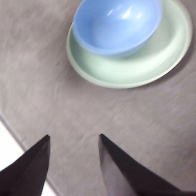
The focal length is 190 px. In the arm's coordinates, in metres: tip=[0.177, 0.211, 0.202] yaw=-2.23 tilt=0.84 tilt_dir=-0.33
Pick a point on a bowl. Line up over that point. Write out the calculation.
Bowl: at (118, 23)
Spot straight below the gripper: (114, 162)
Offset right in the image ≈ 0.028 m
Offset up in the image ≈ 0.241 m
Image right, in the arm's axes = (cos(yaw), sin(yaw)) = (cos(-2.23), sin(-2.23)) = (-0.612, -0.790)
Image up, in the arm's axes = (-sin(yaw), cos(yaw)) = (0.790, -0.612)
Move = offset right × image right + offset up × image up = 0.028 × (-0.612, -0.790) + 0.241 × (0.790, -0.612) = (0.173, -0.170) m
New position = tip + move = (0.177, 0.211) + (0.173, -0.170) = (0.350, 0.041) m
Distance to move = √(0.173² + (-0.170)²) = 0.243 m
Lined up before the move (within 0.02 m)? 0.243 ≥ 0.02, so no
